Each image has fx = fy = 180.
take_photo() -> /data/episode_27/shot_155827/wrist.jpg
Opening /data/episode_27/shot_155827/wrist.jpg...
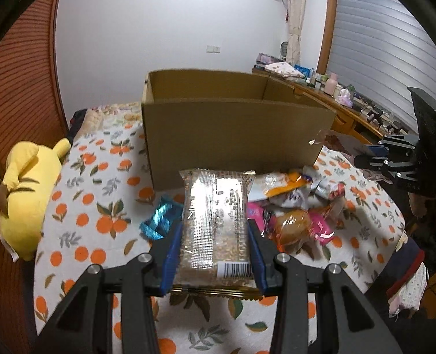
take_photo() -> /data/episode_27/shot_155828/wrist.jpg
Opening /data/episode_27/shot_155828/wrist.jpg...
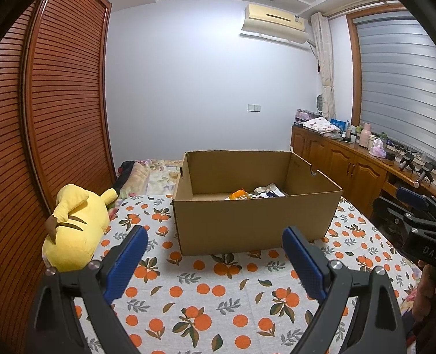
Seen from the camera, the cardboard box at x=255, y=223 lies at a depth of 28 cm.
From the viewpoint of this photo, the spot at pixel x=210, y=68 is 183 cm away.
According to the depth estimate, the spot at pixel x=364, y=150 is 122 cm from the camera.
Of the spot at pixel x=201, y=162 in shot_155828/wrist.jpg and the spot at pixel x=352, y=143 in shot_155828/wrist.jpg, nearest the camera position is the spot at pixel x=201, y=162 in shot_155828/wrist.jpg.
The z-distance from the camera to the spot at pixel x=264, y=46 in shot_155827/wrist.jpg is 187 cm.
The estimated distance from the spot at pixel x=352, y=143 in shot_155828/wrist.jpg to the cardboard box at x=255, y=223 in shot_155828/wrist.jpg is 184 cm.
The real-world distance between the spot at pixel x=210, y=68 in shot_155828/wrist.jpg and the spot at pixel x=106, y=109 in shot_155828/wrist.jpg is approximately 139 cm.
